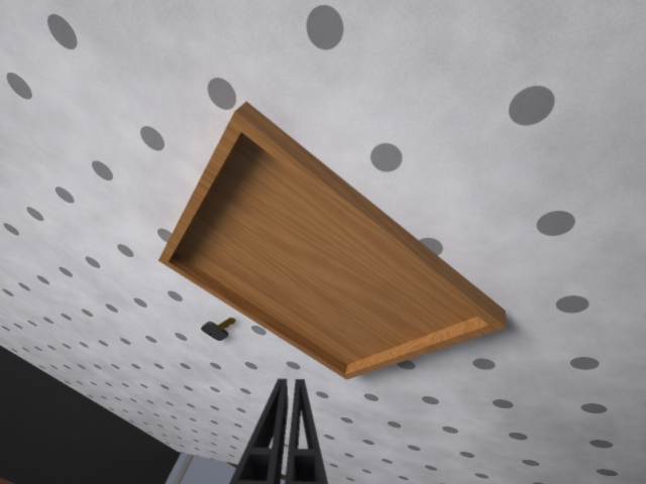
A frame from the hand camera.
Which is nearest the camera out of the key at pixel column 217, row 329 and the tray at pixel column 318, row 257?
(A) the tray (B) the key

A

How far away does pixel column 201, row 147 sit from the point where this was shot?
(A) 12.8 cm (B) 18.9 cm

B

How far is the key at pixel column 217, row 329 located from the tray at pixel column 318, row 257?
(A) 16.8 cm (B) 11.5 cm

A

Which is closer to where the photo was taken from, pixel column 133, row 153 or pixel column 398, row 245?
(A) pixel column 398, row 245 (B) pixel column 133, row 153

A

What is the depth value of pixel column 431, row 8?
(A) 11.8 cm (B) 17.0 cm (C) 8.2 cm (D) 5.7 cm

A

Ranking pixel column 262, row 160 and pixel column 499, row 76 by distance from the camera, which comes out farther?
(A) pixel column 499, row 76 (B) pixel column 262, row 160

B

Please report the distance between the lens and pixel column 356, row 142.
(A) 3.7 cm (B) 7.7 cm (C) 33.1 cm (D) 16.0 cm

D

